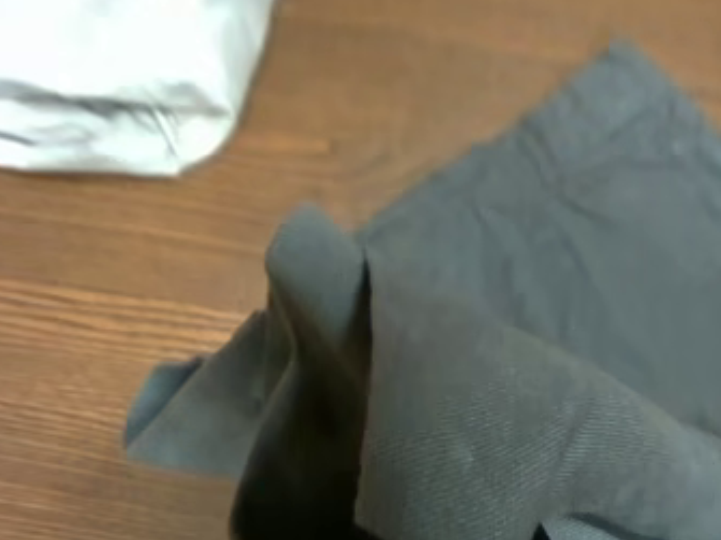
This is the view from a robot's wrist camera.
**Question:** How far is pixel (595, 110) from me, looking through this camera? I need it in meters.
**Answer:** 0.47 m

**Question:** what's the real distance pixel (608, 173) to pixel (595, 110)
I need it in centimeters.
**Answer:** 5 cm

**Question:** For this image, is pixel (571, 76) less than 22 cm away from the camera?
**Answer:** No

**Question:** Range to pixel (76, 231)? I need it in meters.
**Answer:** 0.45 m

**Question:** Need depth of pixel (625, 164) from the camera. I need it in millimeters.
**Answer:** 461 mm

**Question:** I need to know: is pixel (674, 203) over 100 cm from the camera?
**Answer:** No

